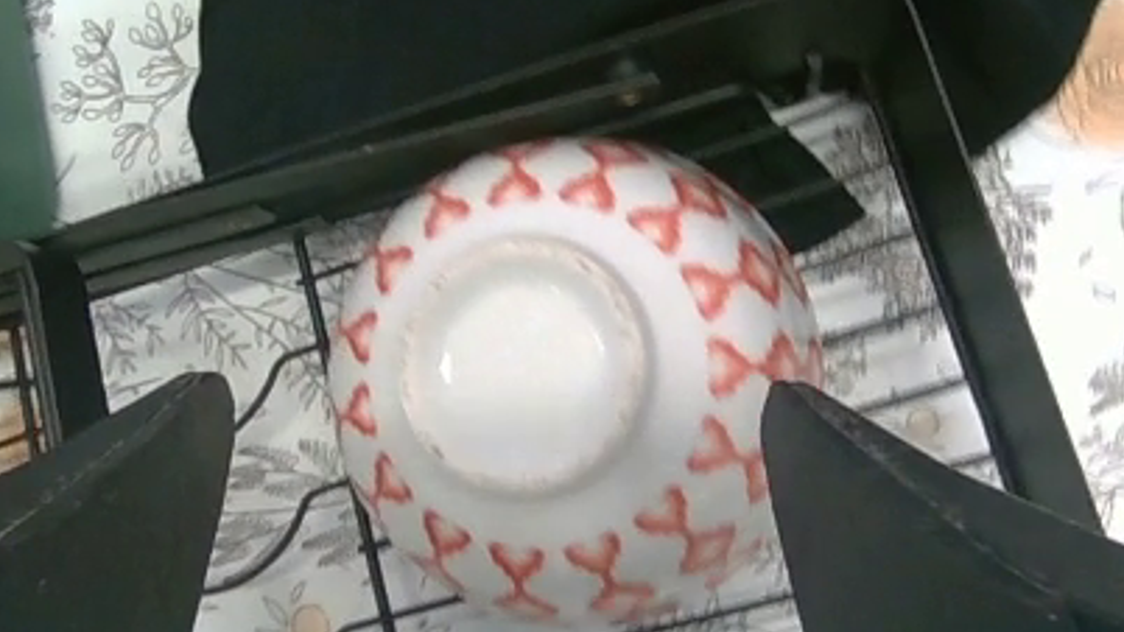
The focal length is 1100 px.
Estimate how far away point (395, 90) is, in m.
0.278
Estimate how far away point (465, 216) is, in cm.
22.8
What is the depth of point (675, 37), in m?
0.231
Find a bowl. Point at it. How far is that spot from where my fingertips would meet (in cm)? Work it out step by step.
Where the fingertips would meet: at (493, 405), depth ≈ 14.9 cm
Bowl: at (571, 320), depth ≈ 21.0 cm
Forward = object depth - fingertip depth = 21.0 - 14.9 = 6.1 cm
Right of the fingertips ≈ 1.4 cm
Down from the fingertips ≈ -0.9 cm
Straight-line distance = √(forward² + right² + down²) = √(6.1² + 1.4² + (-0.9)²) = 6.3 cm
